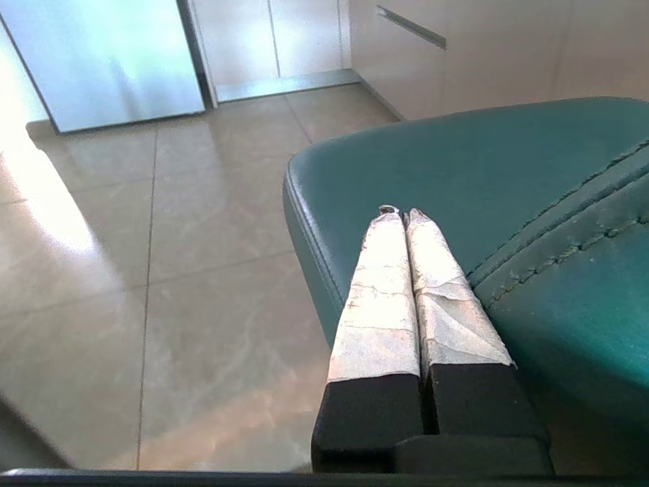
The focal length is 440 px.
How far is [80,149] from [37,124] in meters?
0.395

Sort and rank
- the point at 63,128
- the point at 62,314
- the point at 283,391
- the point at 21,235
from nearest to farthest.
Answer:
the point at 283,391 → the point at 62,314 → the point at 21,235 → the point at 63,128

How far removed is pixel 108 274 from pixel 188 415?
0.558 meters

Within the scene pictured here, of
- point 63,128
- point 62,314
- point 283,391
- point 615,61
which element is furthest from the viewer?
point 63,128

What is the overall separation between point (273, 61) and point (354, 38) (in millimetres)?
416

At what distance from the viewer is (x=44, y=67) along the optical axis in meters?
1.889

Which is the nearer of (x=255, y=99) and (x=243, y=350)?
(x=243, y=350)

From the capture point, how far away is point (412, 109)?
156.3cm

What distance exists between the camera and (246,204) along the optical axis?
1.517 m

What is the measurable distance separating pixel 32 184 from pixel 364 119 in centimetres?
132.5

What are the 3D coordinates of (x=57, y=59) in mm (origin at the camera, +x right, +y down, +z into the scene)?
(-1069, -744, 1879)

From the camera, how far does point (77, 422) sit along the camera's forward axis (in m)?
0.920

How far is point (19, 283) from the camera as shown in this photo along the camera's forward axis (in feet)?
4.179

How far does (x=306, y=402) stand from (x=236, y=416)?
5.61 inches

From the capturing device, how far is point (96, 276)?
1.273 meters

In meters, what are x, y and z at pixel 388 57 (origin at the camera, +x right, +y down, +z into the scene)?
(0.250, -0.714, 1.671)

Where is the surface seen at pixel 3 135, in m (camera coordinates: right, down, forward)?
(-1.389, -0.468, 2.043)

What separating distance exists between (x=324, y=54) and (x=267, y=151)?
712mm

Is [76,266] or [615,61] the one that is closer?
[615,61]

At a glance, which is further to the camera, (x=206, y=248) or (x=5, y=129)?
(x=5, y=129)

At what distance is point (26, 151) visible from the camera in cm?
191.8

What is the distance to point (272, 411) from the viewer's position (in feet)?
2.955

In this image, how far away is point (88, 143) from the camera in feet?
6.427
